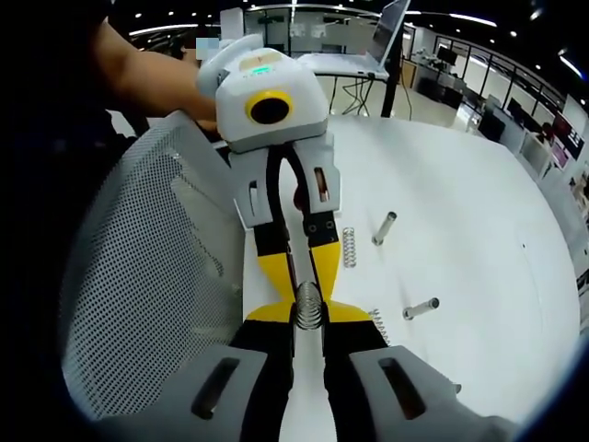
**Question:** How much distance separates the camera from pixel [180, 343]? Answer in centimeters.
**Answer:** 14.6

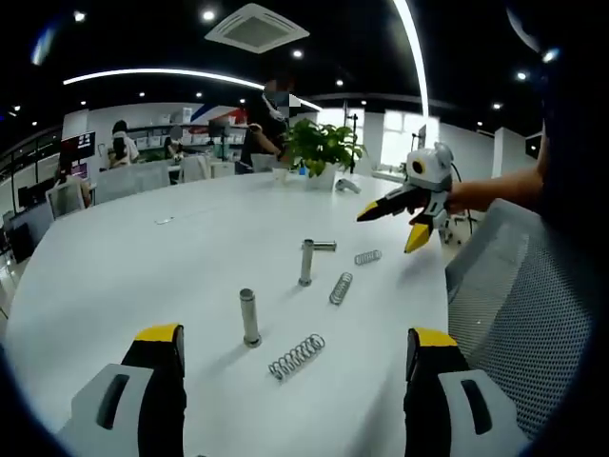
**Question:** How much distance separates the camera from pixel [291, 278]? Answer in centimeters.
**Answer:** 26.3

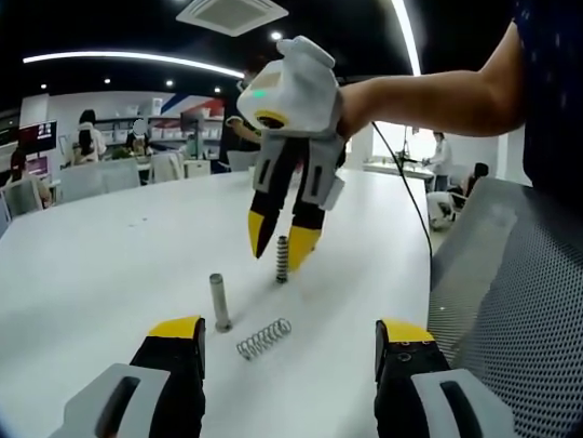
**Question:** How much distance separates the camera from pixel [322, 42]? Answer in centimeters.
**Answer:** 289.8

